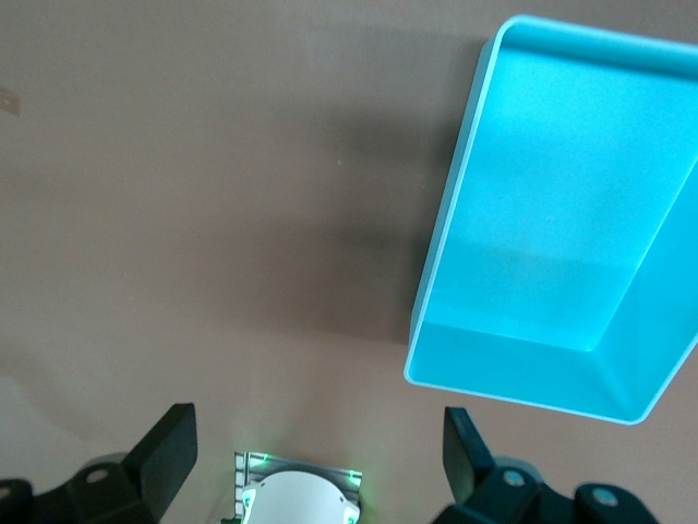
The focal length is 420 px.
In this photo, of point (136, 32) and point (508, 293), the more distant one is point (508, 293).
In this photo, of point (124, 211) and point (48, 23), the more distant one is point (124, 211).
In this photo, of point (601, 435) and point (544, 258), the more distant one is point (601, 435).
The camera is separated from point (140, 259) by 0.500 meters.
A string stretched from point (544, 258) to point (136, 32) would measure 0.462 meters.
